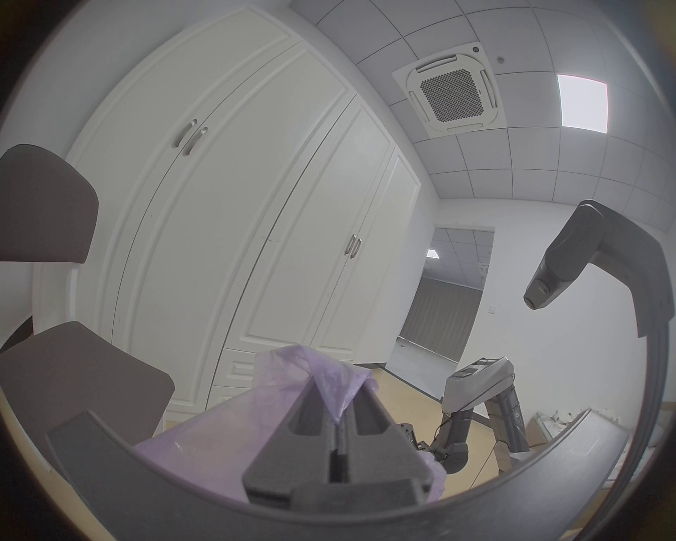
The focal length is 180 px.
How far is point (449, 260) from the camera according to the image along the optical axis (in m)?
4.694

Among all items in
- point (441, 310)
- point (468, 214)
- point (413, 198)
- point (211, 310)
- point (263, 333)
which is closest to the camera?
point (211, 310)

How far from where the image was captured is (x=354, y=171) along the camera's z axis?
0.811 metres

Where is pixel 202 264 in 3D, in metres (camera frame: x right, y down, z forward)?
(-0.427, -0.023, 0.506)

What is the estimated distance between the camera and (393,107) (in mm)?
1546

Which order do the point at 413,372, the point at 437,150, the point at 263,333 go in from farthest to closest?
the point at 413,372, the point at 437,150, the point at 263,333

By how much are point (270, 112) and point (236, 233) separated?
473 millimetres

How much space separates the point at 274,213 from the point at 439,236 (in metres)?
4.123

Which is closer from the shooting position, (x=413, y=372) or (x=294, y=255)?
(x=294, y=255)

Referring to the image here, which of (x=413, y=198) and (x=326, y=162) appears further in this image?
(x=413, y=198)

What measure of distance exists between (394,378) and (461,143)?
121.36 inches

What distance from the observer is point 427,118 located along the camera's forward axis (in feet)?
4.798

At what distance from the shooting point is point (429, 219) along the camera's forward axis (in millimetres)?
2553

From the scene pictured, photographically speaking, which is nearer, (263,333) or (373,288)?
(263,333)

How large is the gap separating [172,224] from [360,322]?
0.998 metres

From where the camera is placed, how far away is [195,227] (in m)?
0.471

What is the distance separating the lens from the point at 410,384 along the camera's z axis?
2161 mm

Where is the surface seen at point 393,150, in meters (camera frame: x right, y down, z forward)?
(0.352, -0.737, 0.964)

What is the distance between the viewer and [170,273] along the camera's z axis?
0.444m

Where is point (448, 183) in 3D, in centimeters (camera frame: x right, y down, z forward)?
(167.0, -131.4, 230.4)

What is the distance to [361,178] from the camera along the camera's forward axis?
2.791 feet

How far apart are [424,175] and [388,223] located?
1.894 meters

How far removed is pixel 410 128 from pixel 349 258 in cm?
199.2
